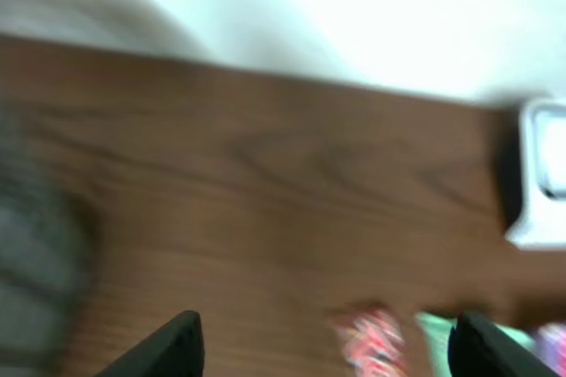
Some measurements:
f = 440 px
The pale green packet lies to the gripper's right.
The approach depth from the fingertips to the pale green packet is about 22 cm.
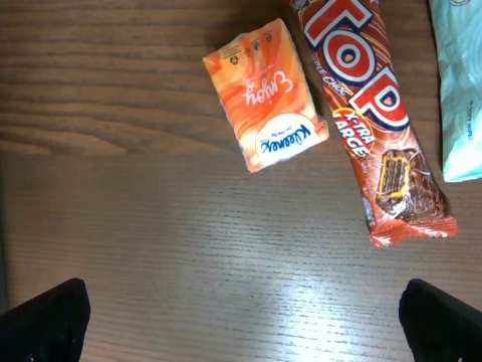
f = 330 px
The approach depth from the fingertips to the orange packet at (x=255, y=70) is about 12 cm.
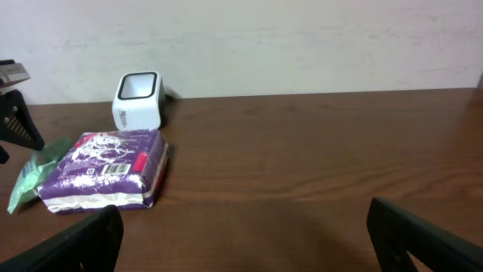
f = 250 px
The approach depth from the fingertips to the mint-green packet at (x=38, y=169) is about 20 cm.
